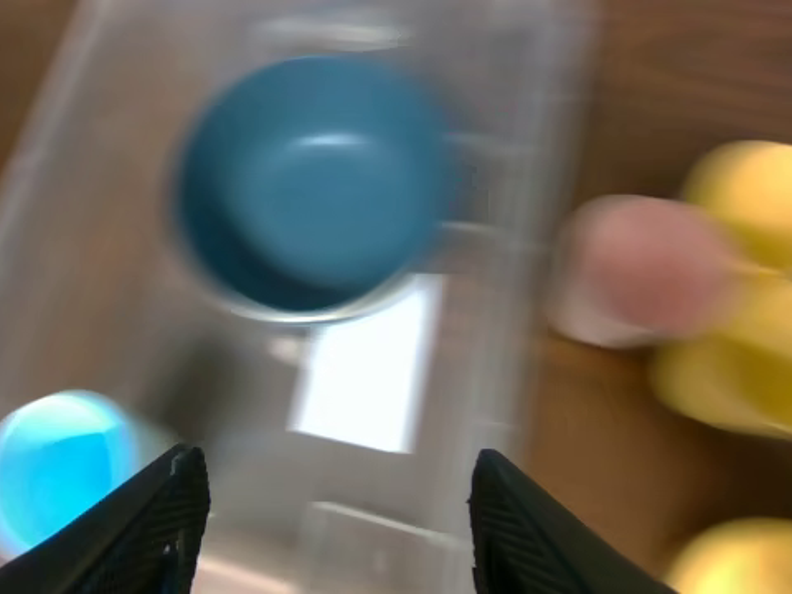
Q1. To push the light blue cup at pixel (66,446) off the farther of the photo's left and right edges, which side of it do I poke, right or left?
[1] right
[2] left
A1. [2]

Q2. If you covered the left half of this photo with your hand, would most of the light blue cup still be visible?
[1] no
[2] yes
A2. [1]

